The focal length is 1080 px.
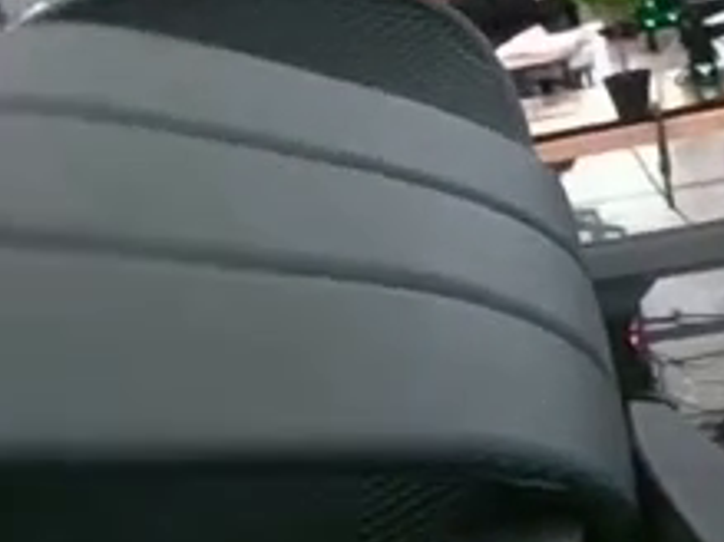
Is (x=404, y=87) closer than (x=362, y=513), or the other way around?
(x=362, y=513)

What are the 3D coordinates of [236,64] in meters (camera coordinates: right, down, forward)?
(-0.013, -0.022, 0.118)

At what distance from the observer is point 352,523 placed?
84 mm

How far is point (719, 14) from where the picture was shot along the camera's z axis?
268.4 cm

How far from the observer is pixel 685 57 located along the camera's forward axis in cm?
266.6

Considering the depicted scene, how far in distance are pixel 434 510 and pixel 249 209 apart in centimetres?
3.5

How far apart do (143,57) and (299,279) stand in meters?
0.04

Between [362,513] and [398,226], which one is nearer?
[362,513]

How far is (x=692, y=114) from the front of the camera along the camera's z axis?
92.61 inches

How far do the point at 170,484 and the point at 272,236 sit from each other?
2.7 cm

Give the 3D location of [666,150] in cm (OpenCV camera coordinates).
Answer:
(71.5, -28.3, 243.6)

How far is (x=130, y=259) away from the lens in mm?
96

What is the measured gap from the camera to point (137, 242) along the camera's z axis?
9.8 cm

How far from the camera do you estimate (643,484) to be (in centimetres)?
8.6

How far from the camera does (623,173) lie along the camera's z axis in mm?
2837

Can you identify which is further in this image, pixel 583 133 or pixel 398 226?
pixel 583 133

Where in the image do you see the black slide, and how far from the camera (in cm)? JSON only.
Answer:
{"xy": [163, 232], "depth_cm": 9.9}
